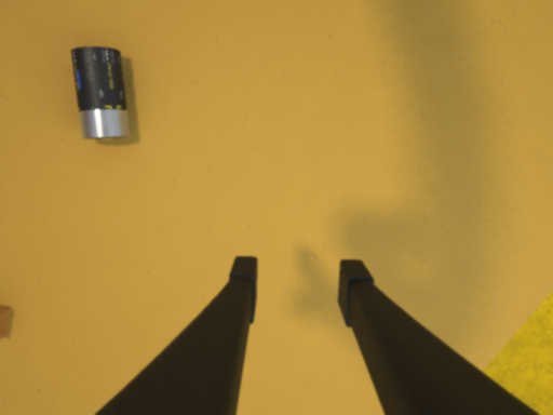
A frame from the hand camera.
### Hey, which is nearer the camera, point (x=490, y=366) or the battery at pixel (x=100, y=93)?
battery at pixel (x=100, y=93)

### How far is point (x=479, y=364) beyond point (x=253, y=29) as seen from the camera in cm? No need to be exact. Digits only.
6

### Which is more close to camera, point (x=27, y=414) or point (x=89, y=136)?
point (x=89, y=136)

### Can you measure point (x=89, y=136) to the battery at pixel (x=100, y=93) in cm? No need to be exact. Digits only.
3

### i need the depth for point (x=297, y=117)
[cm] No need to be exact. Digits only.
33

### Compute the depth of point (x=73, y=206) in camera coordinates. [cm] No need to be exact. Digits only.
33

